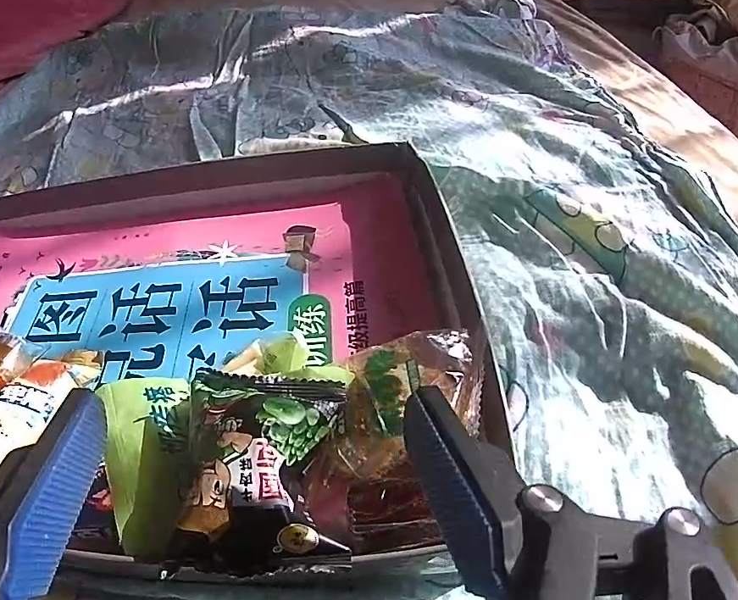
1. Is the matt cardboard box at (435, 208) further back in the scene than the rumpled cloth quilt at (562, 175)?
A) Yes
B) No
B
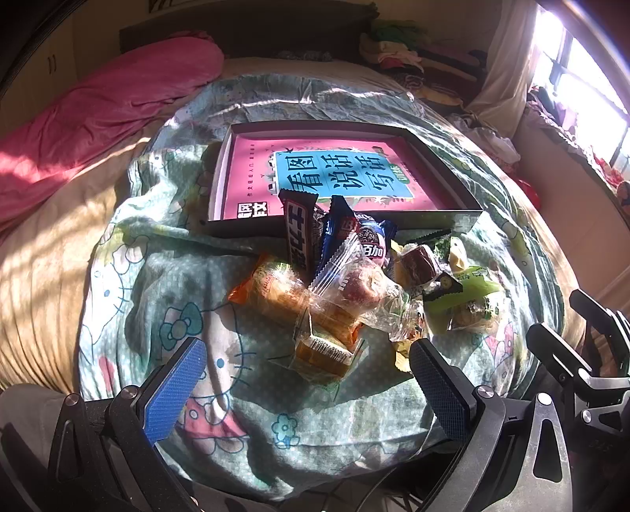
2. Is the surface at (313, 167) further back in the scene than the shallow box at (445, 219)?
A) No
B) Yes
B
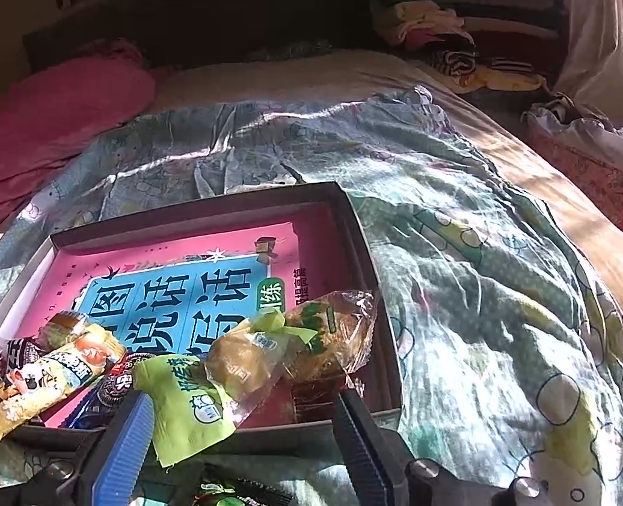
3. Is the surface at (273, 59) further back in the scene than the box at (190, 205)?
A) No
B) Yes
B
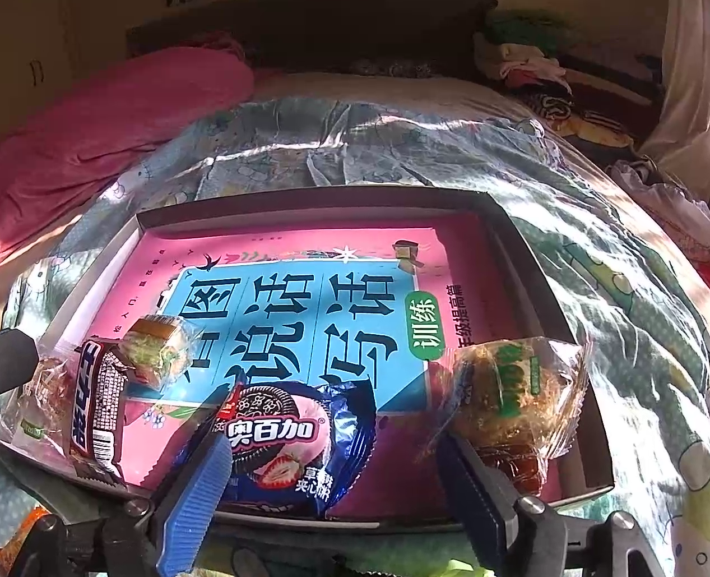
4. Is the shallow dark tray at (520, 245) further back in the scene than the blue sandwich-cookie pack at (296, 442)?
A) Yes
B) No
A
